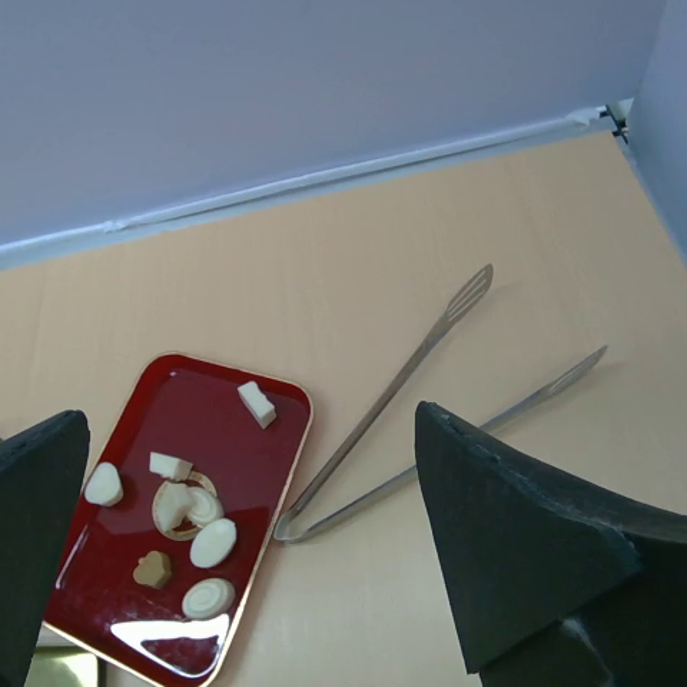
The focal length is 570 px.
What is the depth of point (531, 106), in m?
0.54
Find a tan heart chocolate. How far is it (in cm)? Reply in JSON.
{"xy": [153, 571], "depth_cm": 41.8}
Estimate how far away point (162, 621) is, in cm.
41.1
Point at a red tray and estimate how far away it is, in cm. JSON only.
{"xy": [185, 411], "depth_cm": 49.7}
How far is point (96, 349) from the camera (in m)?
0.56
